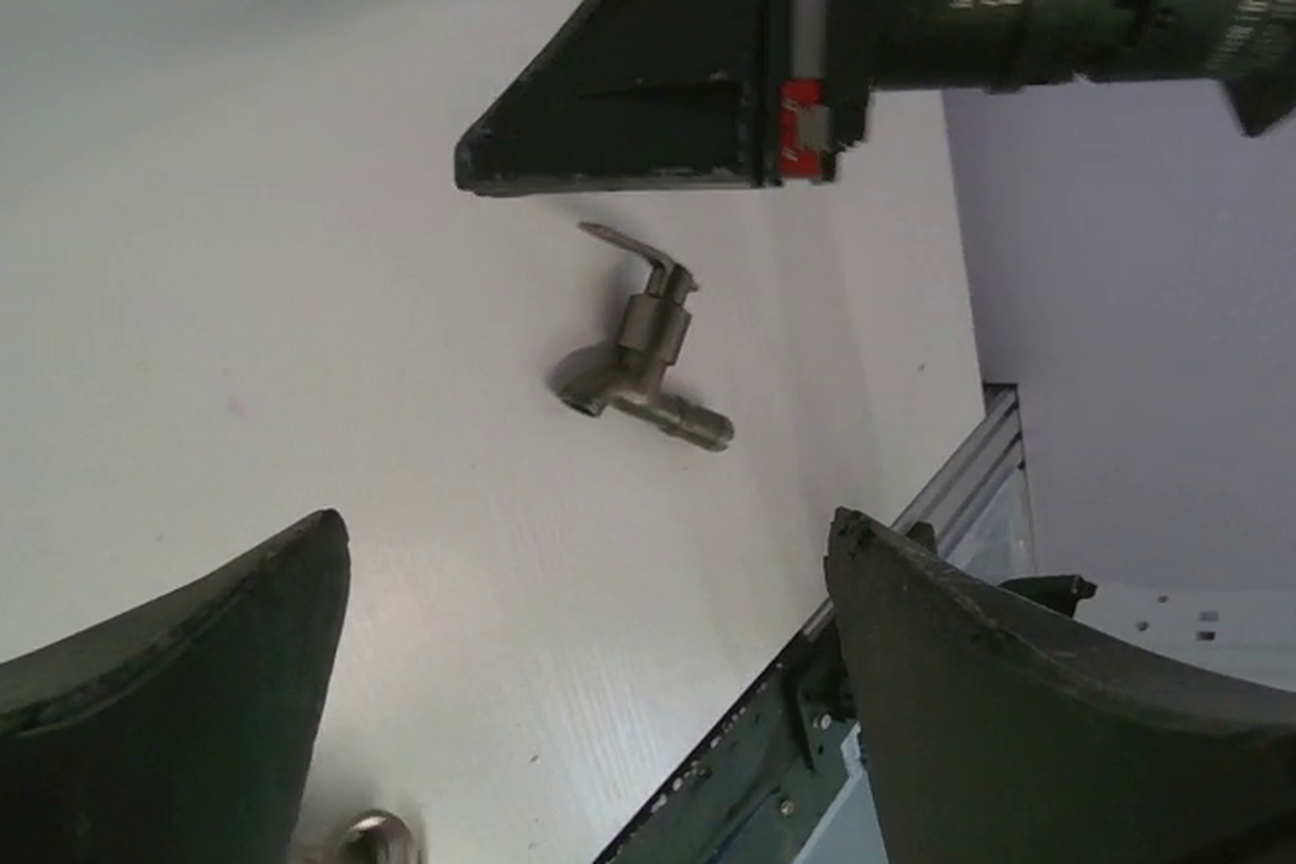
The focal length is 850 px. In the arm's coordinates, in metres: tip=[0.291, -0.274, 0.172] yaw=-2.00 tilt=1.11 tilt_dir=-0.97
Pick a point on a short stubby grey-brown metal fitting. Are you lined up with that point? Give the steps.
Short stubby grey-brown metal fitting: pixel (624, 384)
Where the gripper would land, going straight down: (216, 483)
Gap right in the picture: about 0.165 m
Gap up in the picture: about 0.035 m
Picture right, in the arm's axes = (cos(yaw), sin(yaw)) = (cos(-2.00), sin(-2.00)) = (-0.416, -0.909)
Picture up, in the arm's axes = (-sin(yaw), cos(yaw)) = (0.909, -0.416)
Move = gap right * picture right + gap up * picture up = 0.165 * (-0.416, -0.909) + 0.035 * (0.909, -0.416) = (-0.037, -0.165) m
Goal = tip + move = (0.291, -0.274) + (-0.037, -0.165) = (0.254, -0.439) m
Length of the move = sqrt((-0.037)^2 + (-0.165)^2) = 0.169 m
Lined up (within 0.02 m)? 0.169 >= 0.02, so no
